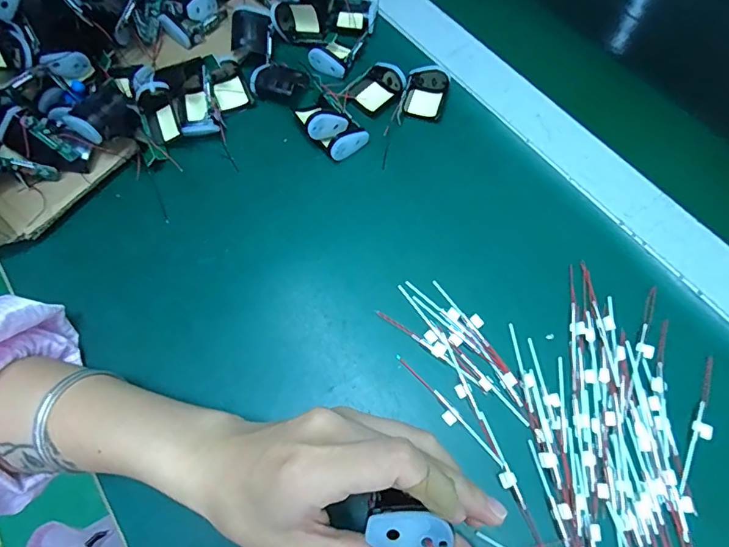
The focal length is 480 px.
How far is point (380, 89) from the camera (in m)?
0.405
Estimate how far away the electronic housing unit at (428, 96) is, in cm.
40.9
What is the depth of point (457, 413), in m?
0.306
